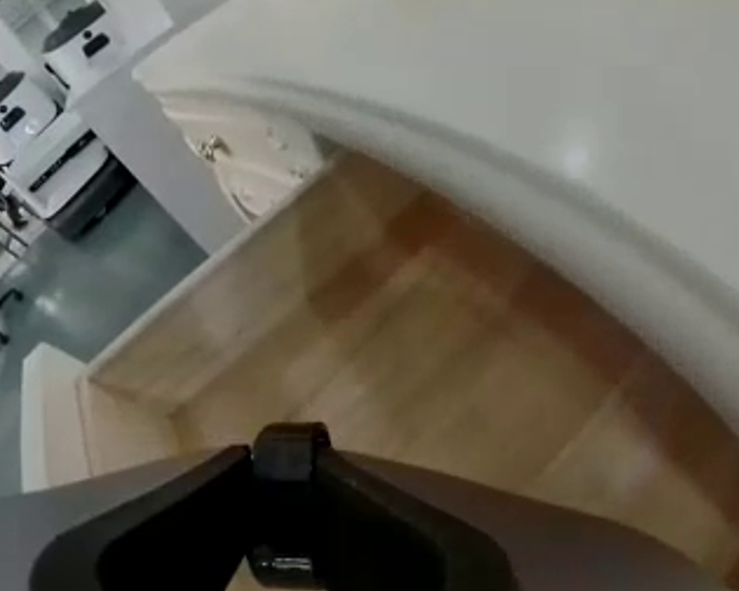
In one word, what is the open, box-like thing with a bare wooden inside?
Drawer
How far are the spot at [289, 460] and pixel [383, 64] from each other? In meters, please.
about 0.156m
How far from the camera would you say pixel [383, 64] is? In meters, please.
about 0.139m
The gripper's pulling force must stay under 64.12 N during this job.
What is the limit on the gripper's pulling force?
Under 64.12 N
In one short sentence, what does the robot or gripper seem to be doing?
It seems to be opening or closing a drawer, or reaching into it.
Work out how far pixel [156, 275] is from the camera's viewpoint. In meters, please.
about 1.423m
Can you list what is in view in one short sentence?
There is a black gripper, an open wooden drawer, a white furniture top with a curved edge, a grey-green floor and some white machines in the background.
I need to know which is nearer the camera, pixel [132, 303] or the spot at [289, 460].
the spot at [289, 460]
